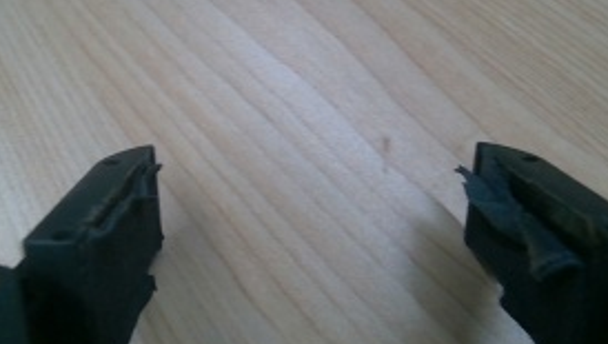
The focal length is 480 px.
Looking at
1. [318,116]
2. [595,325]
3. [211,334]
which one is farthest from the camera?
[318,116]

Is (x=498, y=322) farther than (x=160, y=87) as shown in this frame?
No

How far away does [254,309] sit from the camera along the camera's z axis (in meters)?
0.101

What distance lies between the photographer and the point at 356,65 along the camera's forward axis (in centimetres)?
13.0

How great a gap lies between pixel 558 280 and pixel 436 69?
7.5 centimetres

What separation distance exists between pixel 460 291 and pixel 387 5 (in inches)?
3.25

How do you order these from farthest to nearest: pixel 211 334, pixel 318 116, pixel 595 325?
pixel 318 116 > pixel 211 334 > pixel 595 325

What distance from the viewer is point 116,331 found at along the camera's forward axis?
2.71 inches

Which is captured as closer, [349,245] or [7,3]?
[349,245]

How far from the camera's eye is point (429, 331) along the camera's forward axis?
0.332 ft

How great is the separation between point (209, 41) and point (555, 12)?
4.00 inches

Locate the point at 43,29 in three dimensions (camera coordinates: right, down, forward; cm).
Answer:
(-7.4, -4.0, 12.9)

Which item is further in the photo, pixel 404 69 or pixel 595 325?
pixel 404 69

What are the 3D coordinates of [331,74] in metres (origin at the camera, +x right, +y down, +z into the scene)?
(0.007, -0.026, 0.128)

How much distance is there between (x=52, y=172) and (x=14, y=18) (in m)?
0.054

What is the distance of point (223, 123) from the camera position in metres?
0.120

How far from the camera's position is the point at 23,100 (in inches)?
4.68

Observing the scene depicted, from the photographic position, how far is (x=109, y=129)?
0.117m

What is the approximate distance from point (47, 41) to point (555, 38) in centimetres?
14.3

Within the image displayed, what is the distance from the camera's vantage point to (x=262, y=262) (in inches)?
4.14

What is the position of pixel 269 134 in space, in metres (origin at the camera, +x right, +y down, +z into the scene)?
(-0.009, -0.009, 0.119)

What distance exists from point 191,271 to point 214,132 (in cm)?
3.5

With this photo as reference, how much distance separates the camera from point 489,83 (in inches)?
5.13
